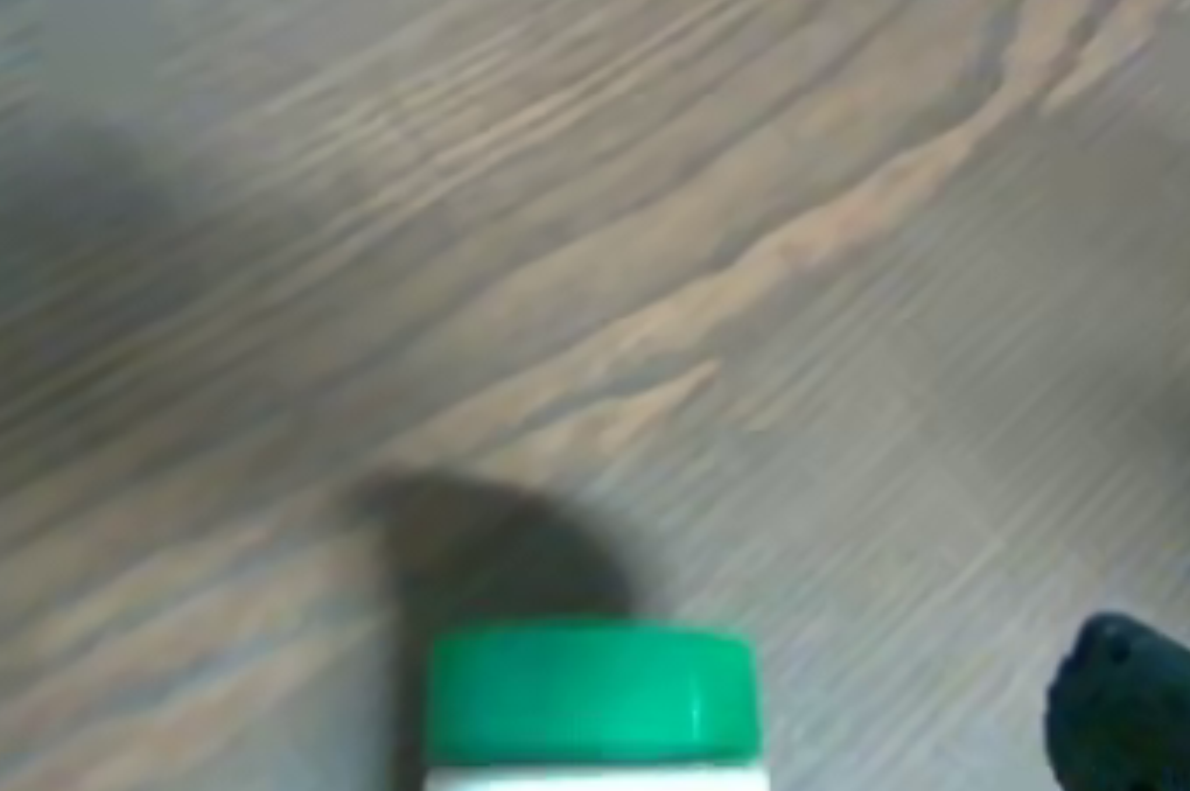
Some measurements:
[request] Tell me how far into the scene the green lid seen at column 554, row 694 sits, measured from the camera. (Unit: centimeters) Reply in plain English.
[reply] The green lid seen at column 554, row 694 is at a depth of 19.9 centimeters.
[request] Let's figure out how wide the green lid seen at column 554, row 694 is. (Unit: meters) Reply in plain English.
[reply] The width of the green lid seen at column 554, row 694 is 0.023 meters.
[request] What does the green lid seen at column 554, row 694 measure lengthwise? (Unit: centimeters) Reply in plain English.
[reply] The object referred to as the green lid seen at column 554, row 694 is roughly 5.9 centimeters long.
